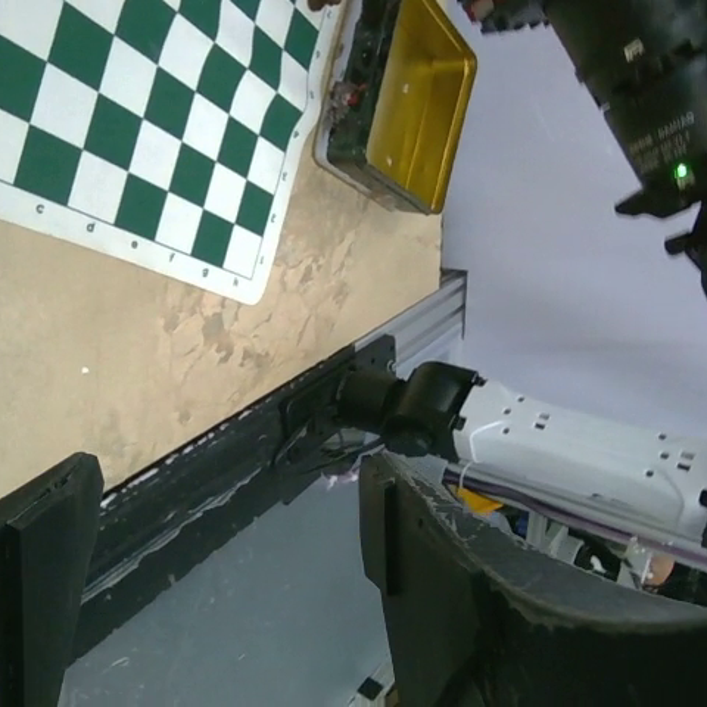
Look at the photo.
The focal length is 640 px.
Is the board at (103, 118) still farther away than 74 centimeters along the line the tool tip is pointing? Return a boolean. false
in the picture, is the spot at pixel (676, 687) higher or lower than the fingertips lower
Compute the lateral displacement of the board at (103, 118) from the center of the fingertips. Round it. left: 10 centimeters
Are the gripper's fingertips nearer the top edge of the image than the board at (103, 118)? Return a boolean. false
